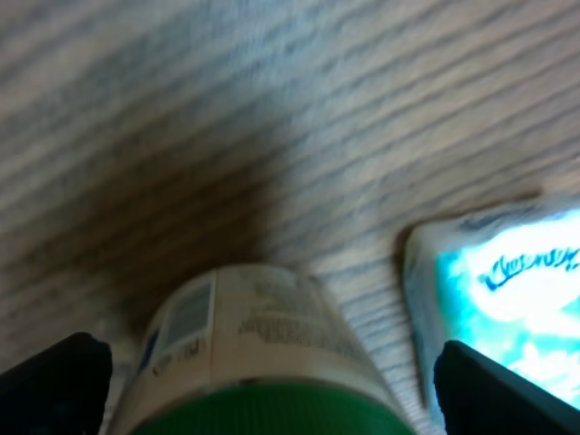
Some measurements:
[request] If the camera were centred on the green-lidded jar at (257, 367) and should pan to centre the small teal foil-wrapped packet at (510, 265), which pan direction would be an error, right or left?
1. left
2. right
[reply] 1.
[request] In image terms, which way, right or left, should the gripper shift to go from the small teal foil-wrapped packet at (510, 265) over to the green-lidded jar at (257, 367)?
1. right
2. left
[reply] 2.
[request] Suppose a laser rangefinder on the camera measures both. Which reflection returns sooner, the small teal foil-wrapped packet at (510, 265) or the green-lidded jar at (257, 367)?
1. the green-lidded jar
2. the small teal foil-wrapped packet
[reply] 1.
